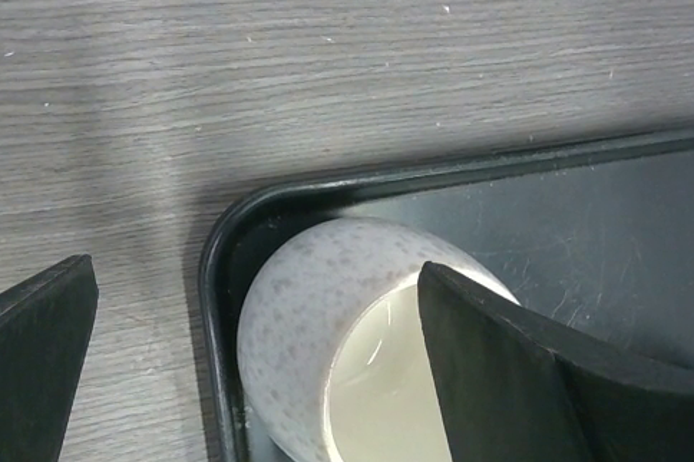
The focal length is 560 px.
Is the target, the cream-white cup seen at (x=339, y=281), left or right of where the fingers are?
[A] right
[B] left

A

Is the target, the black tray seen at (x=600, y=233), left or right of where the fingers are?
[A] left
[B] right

B

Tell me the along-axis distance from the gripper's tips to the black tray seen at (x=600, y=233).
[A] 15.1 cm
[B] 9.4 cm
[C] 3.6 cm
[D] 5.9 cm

B

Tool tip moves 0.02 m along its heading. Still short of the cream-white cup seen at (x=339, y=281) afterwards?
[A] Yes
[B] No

B

